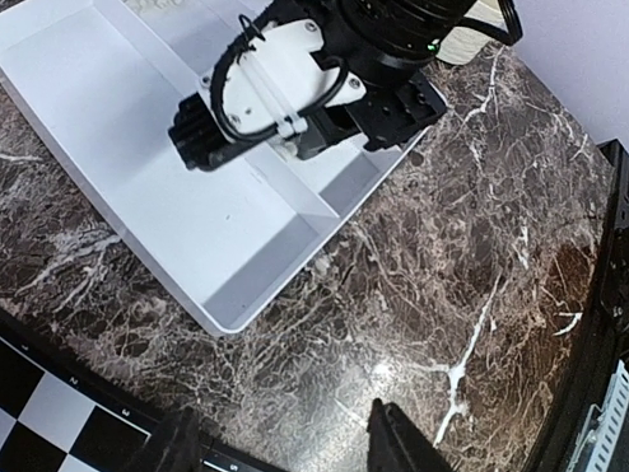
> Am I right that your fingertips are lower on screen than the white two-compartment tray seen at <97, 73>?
Yes.
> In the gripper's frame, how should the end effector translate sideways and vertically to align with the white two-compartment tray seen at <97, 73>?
Go 13.2cm to the left and 5.0cm up.
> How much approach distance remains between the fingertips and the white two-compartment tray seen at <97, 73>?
23.8cm more.
